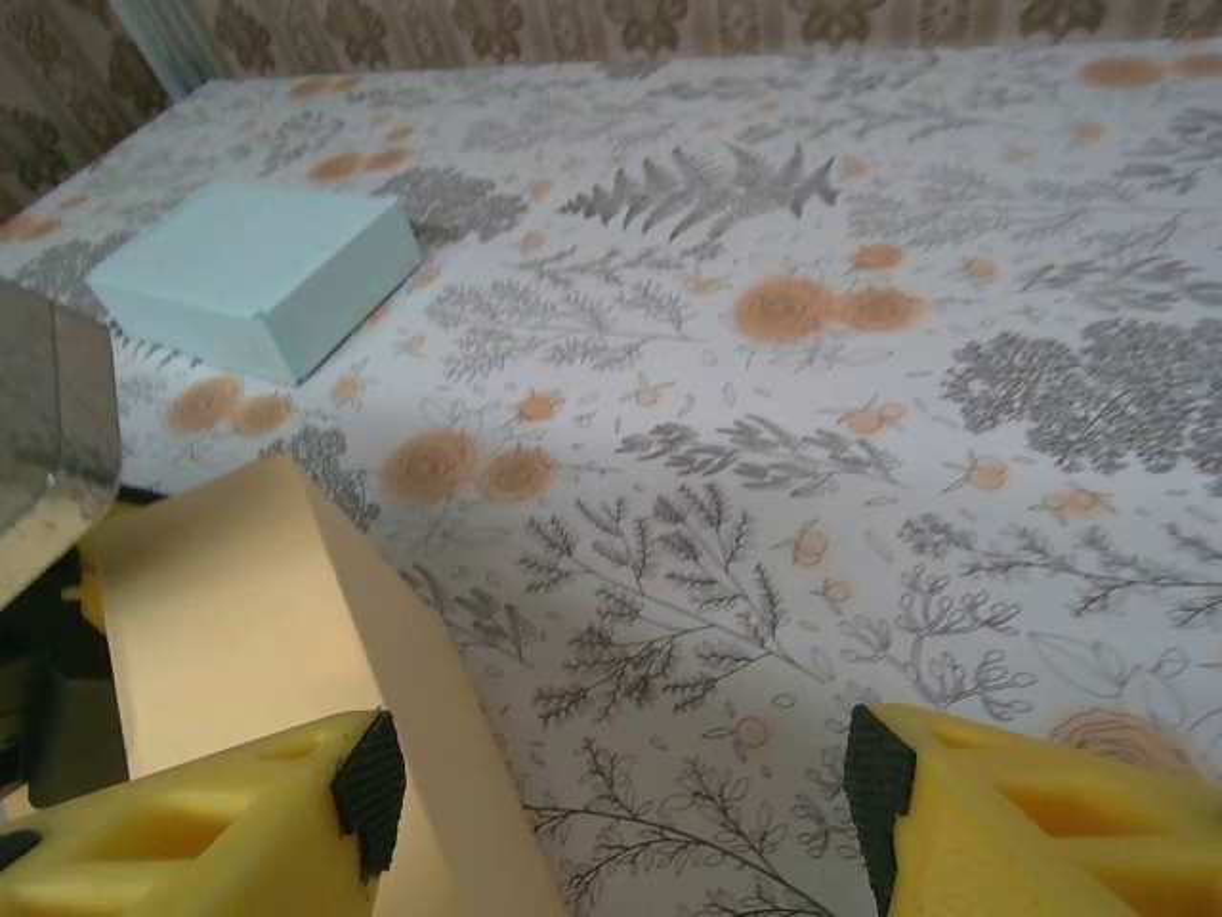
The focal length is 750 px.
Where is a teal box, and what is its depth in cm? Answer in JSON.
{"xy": [256, 276], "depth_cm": 36.8}
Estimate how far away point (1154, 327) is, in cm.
29.1
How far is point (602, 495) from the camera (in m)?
0.290
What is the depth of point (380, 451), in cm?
33.0
